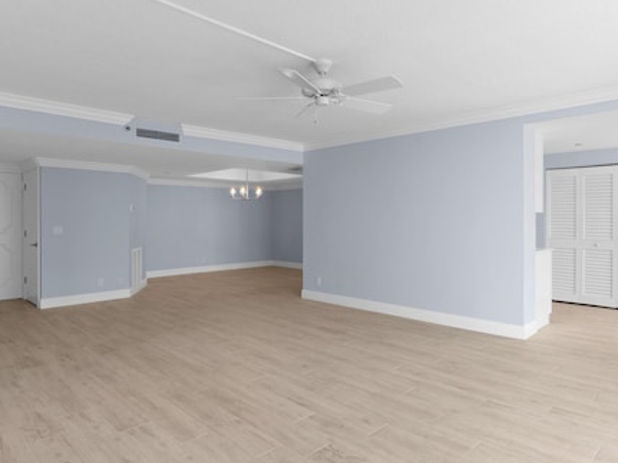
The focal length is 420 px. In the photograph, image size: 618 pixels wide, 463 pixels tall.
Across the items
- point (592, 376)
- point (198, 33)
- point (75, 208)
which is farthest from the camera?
point (75, 208)

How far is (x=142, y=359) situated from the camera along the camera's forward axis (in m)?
4.23

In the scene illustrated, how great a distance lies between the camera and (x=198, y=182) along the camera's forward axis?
10.8 meters

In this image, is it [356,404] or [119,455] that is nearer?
[119,455]

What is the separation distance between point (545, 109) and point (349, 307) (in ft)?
12.4

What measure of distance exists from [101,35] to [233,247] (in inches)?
355

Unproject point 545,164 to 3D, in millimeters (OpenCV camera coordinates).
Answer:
(3949, -1128, 6782)

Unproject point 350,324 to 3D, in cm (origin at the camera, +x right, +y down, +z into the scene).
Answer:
(55, 120, 545)

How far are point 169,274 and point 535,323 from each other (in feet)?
26.9

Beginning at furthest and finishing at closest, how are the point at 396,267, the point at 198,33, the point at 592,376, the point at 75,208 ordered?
1. the point at 75,208
2. the point at 396,267
3. the point at 592,376
4. the point at 198,33

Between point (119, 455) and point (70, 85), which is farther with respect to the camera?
point (70, 85)

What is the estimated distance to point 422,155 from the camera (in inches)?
217

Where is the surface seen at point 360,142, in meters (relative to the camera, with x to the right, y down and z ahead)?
(0.79, -1.35, 6.24)

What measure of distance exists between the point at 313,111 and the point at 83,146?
3.04 m

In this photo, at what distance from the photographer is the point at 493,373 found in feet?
12.1

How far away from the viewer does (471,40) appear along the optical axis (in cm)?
291

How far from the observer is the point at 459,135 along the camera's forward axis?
16.8 ft

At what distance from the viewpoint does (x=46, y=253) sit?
6.68m

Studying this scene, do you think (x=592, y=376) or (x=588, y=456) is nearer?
(x=588, y=456)

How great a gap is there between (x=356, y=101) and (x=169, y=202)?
7975 mm

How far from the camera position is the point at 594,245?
6342mm

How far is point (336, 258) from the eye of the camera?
670 cm

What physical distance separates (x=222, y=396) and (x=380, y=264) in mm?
3332
